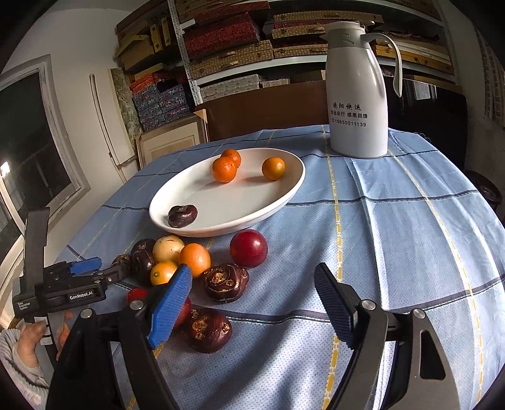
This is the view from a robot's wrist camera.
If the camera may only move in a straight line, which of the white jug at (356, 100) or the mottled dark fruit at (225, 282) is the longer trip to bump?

The white jug

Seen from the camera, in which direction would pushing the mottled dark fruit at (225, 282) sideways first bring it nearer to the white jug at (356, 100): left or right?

Right

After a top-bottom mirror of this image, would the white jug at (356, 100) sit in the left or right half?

Right

